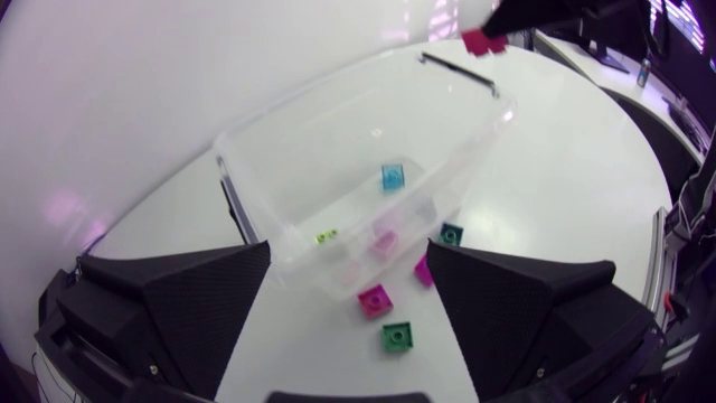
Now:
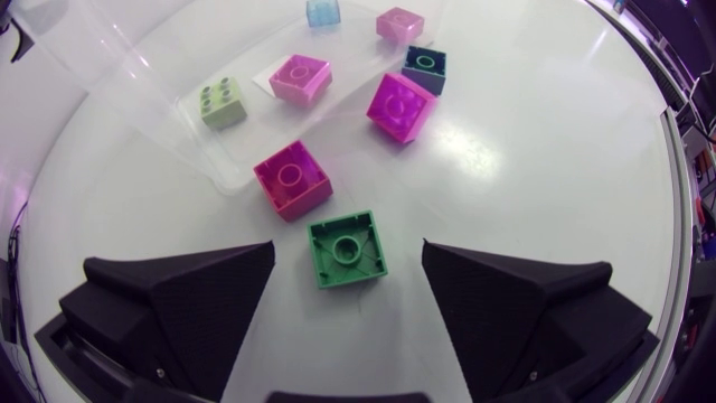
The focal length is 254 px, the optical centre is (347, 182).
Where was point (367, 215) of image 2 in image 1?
[408, 323]
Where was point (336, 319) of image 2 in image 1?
[387, 366]
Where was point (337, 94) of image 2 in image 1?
[399, 249]
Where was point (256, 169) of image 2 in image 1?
[358, 296]
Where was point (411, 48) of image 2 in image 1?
[444, 224]
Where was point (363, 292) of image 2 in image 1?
[401, 354]
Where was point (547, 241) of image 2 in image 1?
hidden
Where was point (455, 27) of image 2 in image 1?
[480, 187]
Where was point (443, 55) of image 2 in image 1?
[463, 229]
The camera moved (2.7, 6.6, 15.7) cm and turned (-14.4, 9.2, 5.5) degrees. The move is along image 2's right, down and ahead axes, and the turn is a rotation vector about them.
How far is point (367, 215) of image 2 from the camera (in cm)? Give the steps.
Match in image 1: (408, 323)
Lens distortion: too large to triangulate
Estimated depth ~ 11.9 cm
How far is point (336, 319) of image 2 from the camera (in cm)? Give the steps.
Match in image 1: (387, 366)
Lens distortion: too large to triangulate
Estimated depth ~ 11.9 cm
